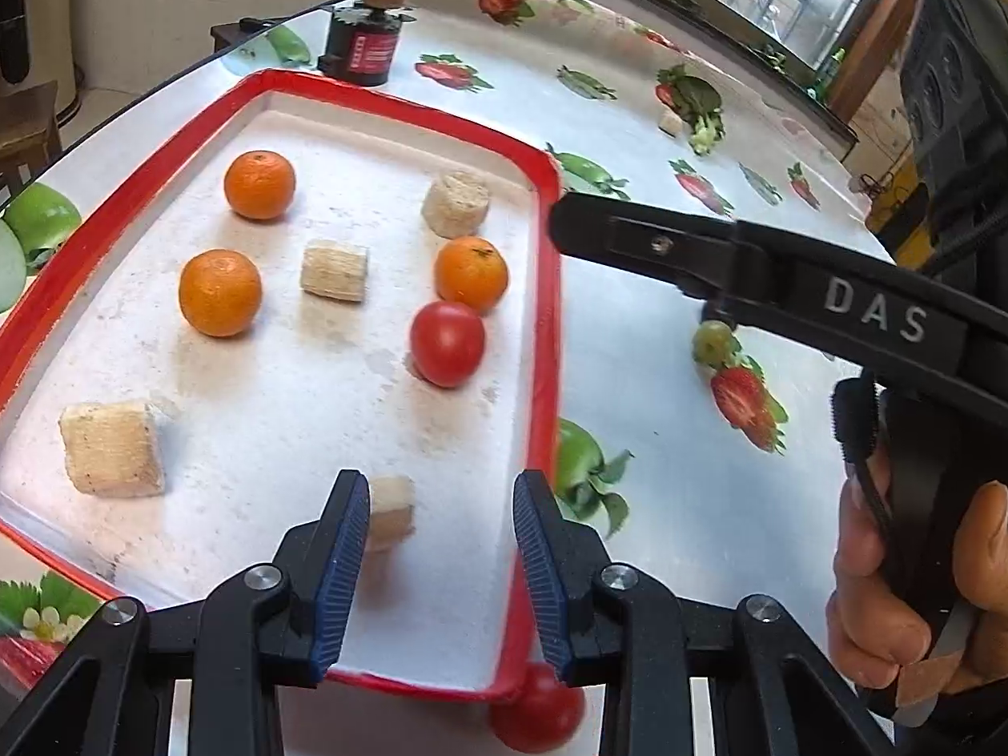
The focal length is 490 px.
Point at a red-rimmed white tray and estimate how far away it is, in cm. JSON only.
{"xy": [548, 344], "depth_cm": 20.6}
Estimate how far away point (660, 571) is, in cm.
18.3
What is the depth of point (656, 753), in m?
0.04
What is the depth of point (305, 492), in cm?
16.3
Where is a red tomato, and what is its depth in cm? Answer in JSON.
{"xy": [447, 344], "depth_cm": 18.8}
